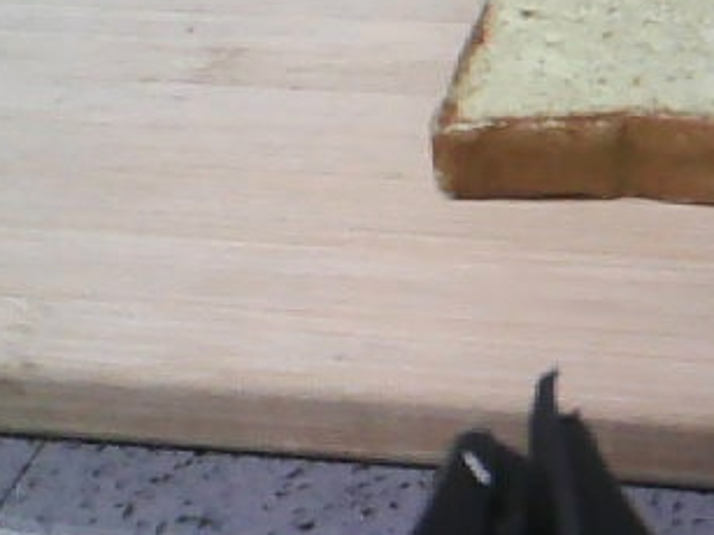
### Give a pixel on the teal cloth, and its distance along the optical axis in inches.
This photo doesn't show any teal cloth.

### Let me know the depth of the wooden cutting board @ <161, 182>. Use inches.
The camera is 10.2 in from the wooden cutting board @ <161, 182>.

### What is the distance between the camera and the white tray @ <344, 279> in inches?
This image doesn't seem to have a white tray in it.

